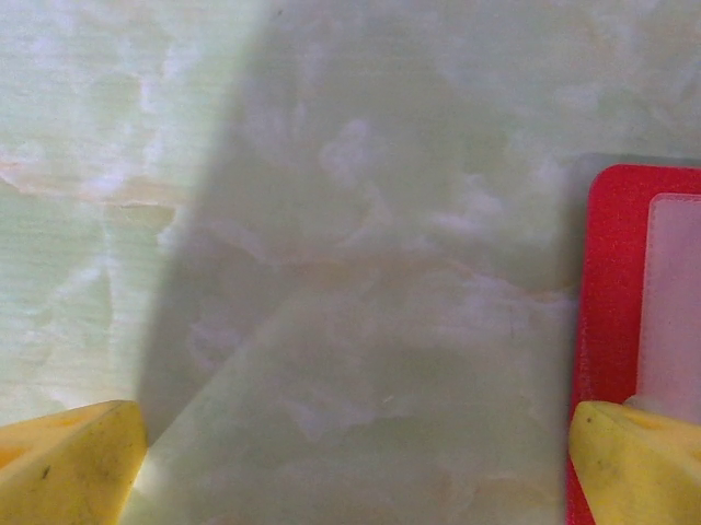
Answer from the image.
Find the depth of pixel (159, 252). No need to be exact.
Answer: 10 centimetres.
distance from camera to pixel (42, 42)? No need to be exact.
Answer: 10 centimetres.
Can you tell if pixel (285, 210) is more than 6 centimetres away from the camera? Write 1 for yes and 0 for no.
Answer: 1
